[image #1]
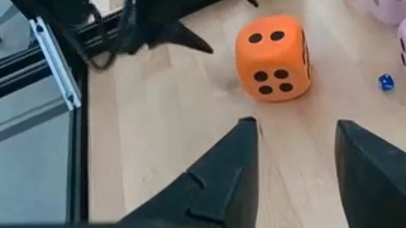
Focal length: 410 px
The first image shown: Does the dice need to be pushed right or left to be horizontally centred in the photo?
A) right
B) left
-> B
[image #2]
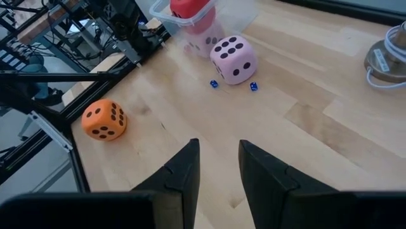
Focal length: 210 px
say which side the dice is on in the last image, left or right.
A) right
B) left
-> B
